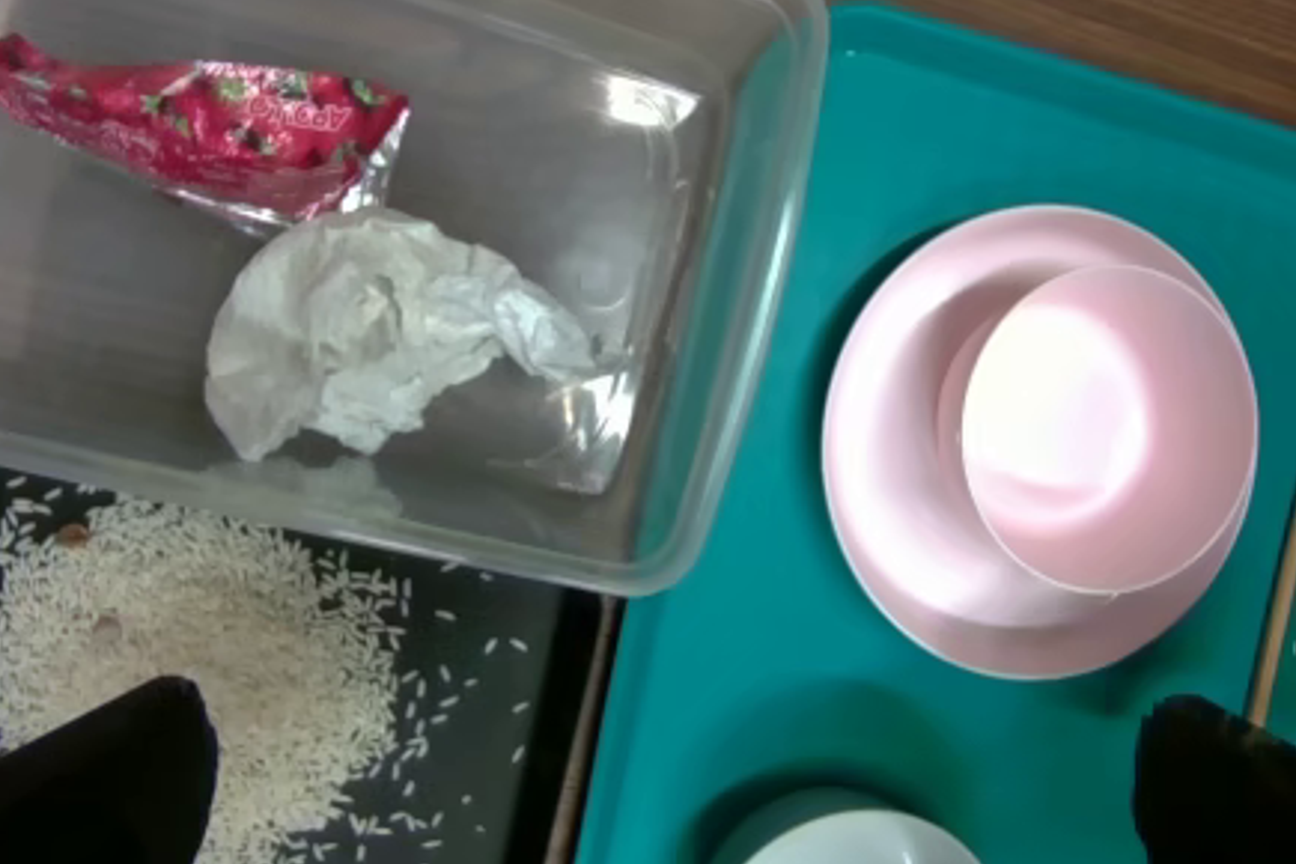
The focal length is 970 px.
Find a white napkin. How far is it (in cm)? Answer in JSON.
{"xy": [373, 311], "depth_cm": 31.0}
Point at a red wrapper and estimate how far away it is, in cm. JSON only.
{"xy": [254, 138], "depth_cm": 32.0}
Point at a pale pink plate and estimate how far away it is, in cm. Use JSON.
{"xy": [910, 537], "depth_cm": 38.4}
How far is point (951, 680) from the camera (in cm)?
39.7
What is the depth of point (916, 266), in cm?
36.8
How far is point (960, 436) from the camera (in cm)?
34.7
